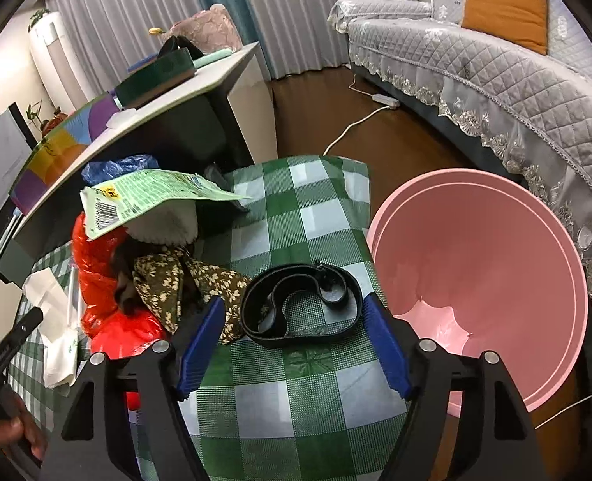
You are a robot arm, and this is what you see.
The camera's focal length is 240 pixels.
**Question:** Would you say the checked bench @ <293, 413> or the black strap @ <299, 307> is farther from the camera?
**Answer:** The black strap lies farther out.

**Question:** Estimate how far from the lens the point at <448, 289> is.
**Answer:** The depth is 0.324 m.

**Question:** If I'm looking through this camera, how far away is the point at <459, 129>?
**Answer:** 0.501 m or so.

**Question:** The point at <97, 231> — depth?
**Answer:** Close to 0.090 m.

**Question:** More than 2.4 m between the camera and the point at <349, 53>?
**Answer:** No

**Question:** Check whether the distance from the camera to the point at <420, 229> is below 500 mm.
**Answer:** Yes

